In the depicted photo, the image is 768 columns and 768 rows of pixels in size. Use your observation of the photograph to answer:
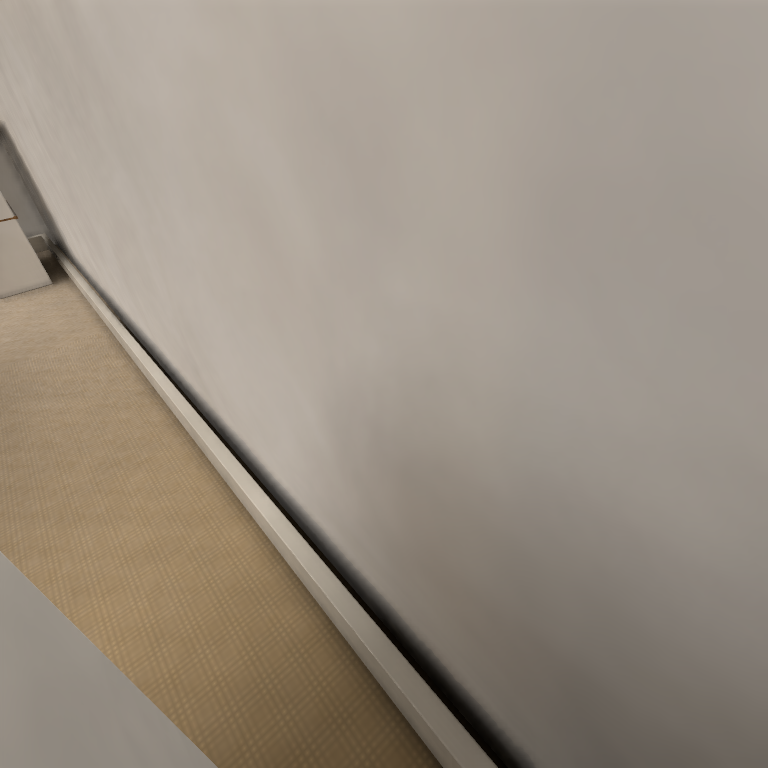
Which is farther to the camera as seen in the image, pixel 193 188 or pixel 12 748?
pixel 193 188

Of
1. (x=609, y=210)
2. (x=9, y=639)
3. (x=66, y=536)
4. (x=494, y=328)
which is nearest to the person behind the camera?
(x=9, y=639)

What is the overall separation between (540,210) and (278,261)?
282 millimetres

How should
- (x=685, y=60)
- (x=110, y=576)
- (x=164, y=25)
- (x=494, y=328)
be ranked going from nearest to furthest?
(x=685, y=60) < (x=494, y=328) < (x=164, y=25) < (x=110, y=576)

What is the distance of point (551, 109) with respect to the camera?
167 millimetres

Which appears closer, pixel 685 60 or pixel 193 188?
pixel 685 60

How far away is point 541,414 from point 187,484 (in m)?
0.989

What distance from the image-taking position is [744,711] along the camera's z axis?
22.3 cm

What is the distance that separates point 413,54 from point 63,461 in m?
1.328

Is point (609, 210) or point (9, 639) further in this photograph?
point (609, 210)

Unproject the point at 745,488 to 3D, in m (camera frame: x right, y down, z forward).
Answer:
(0.143, 0.041, 0.174)

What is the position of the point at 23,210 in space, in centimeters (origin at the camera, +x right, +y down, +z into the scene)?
(-247.5, -119.1, 301.8)

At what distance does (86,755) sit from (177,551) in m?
0.871

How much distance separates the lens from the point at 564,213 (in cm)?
18.1

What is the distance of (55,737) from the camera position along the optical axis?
105 mm

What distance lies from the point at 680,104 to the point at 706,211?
3.4 cm

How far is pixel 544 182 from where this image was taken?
0.181 metres

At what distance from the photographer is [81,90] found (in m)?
0.693

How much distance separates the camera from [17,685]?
0.335ft

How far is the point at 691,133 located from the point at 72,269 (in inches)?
109.34

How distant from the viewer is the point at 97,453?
3.826ft

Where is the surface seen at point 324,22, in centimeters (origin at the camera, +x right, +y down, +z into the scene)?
(-3.2, -19.4, 23.6)

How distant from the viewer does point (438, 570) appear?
1.460ft
